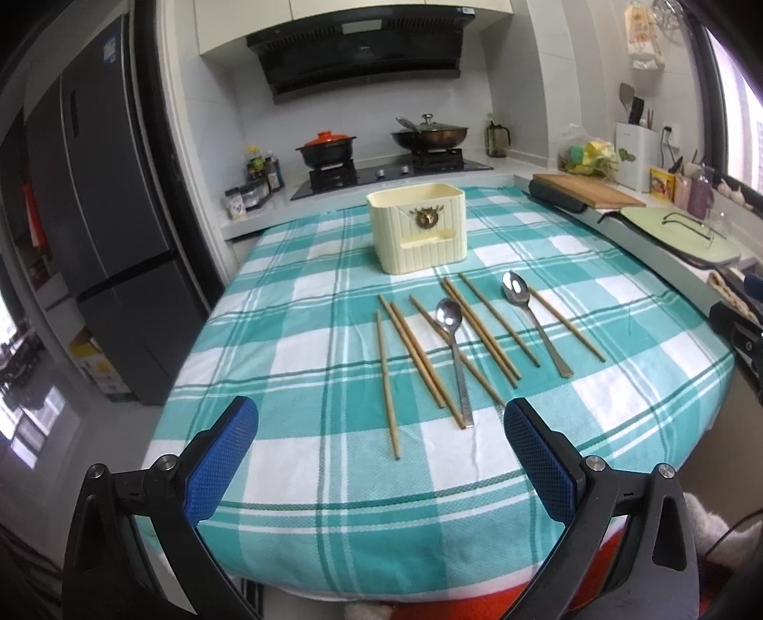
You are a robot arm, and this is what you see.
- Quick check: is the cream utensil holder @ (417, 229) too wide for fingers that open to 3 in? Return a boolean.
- true
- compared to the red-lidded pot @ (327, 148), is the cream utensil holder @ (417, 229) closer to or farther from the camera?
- closer
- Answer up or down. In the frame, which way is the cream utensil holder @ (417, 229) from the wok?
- down
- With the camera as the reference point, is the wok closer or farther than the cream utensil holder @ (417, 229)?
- farther
